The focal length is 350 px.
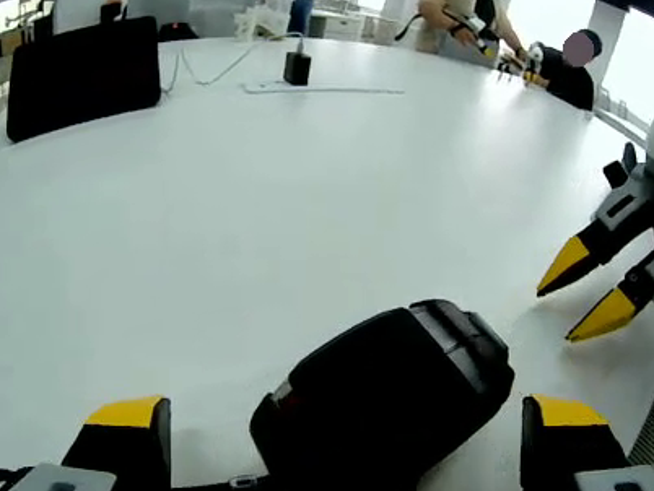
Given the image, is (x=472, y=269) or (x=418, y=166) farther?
(x=418, y=166)

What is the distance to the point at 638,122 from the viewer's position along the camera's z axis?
2841mm

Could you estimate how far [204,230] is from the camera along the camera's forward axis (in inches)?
9.34

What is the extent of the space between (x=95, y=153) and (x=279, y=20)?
0.796m

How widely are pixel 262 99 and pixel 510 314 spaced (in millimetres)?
419

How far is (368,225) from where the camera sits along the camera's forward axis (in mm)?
270

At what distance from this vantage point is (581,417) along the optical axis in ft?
0.234

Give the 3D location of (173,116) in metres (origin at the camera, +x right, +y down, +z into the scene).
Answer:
(-0.197, -0.161, 0.385)

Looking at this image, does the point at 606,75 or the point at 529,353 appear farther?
the point at 606,75

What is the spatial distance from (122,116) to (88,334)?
0.337 metres

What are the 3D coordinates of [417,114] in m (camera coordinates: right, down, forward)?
(0.142, -0.212, 0.515)

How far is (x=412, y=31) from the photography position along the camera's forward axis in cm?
147.4

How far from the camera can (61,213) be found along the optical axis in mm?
225

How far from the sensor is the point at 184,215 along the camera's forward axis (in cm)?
24.6

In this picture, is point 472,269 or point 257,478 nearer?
point 257,478

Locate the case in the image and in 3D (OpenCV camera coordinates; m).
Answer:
[381, 408], at (0.013, 0.040, 0.077)

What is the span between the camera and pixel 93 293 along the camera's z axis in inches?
7.05

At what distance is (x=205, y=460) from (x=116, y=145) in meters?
0.329
